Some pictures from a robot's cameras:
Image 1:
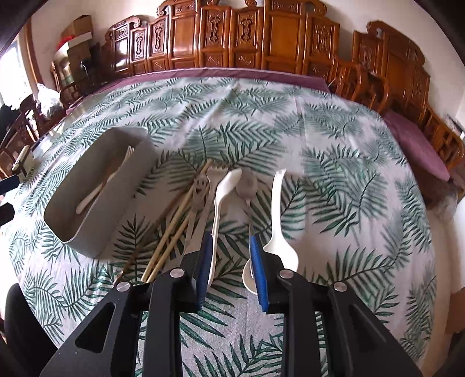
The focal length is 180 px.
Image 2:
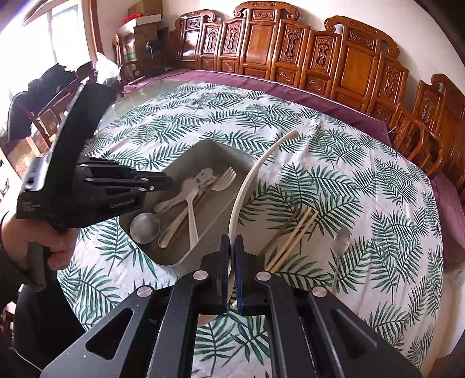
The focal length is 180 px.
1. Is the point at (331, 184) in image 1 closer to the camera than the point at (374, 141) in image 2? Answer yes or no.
Yes
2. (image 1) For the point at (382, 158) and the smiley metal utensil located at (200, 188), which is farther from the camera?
point at (382, 158)
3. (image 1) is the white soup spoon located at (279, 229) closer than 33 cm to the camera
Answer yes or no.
Yes
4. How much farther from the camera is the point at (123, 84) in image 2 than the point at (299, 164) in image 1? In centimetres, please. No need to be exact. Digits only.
97
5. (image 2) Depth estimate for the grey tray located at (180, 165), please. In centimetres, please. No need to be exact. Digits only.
29
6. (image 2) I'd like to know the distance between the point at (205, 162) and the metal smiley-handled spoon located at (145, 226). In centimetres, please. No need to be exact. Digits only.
16
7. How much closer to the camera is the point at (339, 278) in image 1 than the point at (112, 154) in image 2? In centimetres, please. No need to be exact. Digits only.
23
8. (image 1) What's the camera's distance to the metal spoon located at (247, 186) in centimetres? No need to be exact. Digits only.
24
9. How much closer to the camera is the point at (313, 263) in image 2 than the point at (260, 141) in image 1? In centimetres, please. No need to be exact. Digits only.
7
